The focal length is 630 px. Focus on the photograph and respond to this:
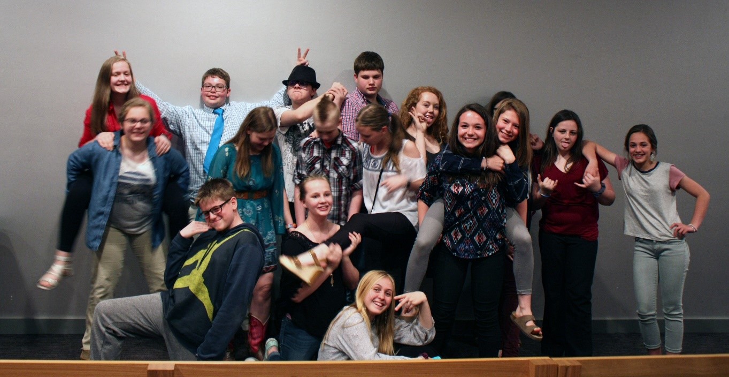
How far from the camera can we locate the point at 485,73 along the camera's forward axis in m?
4.08

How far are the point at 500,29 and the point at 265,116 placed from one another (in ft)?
5.87

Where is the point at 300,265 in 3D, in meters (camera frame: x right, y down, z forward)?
(-0.29, 0.35, 2.87)

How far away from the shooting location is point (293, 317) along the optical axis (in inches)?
120

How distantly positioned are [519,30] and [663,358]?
8.24ft

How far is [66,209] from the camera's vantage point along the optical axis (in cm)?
316

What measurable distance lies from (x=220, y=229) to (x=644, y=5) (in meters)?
3.14

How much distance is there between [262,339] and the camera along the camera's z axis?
3.30 m

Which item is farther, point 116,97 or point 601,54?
point 601,54

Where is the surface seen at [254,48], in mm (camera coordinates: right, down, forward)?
(-680, -864, 3891)

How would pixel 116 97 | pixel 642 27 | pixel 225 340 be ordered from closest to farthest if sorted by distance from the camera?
pixel 225 340 → pixel 116 97 → pixel 642 27

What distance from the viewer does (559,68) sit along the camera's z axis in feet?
13.5

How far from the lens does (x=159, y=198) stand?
10.6ft

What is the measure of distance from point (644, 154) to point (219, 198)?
233 centimetres

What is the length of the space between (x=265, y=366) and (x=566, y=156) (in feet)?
7.27

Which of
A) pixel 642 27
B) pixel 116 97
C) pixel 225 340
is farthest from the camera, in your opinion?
pixel 642 27

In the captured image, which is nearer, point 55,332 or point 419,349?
point 419,349

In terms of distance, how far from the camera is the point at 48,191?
12.8 ft

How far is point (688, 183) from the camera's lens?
3480 mm

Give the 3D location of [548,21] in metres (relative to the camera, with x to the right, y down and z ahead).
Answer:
(1.20, -1.09, 4.09)

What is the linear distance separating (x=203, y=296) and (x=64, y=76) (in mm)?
1984

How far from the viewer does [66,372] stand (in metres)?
2.03
